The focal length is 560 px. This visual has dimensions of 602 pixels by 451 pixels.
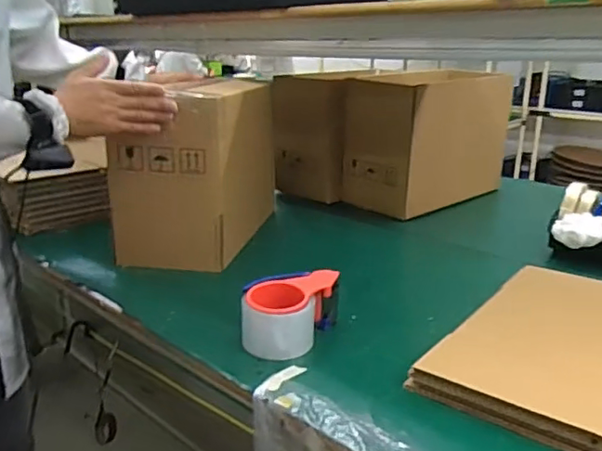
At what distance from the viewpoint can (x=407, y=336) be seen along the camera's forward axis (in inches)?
30.40

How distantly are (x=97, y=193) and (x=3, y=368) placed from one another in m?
0.483

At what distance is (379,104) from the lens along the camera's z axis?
1.265 metres

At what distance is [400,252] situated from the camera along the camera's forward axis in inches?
46.77

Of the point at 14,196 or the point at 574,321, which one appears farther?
the point at 14,196

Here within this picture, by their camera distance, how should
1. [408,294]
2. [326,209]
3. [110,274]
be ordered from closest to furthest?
[408,294] → [110,274] → [326,209]

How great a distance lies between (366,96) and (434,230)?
350mm

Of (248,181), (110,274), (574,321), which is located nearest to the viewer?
(574,321)

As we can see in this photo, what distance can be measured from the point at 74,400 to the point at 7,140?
655 mm

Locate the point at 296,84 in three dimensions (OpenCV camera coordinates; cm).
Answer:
(-1.0, -34.3, 137.6)

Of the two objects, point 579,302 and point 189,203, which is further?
point 189,203

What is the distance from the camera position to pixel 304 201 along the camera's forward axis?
1.427 m

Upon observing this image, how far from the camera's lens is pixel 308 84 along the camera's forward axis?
1.360 meters

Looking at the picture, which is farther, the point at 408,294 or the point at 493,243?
the point at 493,243

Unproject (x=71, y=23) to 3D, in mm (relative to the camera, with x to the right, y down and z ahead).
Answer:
(-690, -609, 1703)

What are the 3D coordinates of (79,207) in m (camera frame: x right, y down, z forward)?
(-0.492, -0.040, 1.255)

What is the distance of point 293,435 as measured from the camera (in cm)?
61.7

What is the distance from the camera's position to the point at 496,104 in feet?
4.563

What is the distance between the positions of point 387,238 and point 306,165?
1.020ft

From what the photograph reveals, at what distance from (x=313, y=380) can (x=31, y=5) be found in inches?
31.51

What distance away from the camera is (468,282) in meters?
0.962

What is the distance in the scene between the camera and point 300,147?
4.716 feet

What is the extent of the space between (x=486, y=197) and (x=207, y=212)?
0.862 meters
